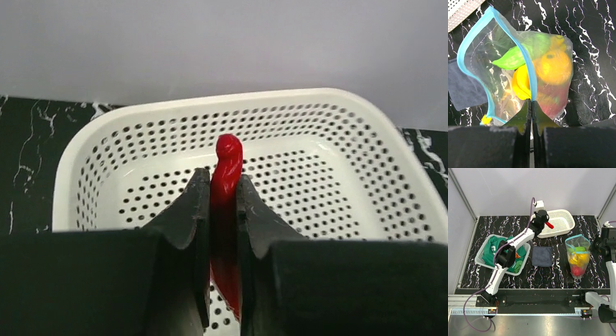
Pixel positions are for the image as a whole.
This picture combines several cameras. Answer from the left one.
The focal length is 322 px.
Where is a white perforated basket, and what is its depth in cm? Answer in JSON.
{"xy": [337, 155], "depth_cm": 42.3}
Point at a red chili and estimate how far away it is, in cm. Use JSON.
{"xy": [226, 163], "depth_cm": 13.0}
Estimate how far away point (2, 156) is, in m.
0.336
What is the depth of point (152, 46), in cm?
33.1
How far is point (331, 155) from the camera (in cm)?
42.6
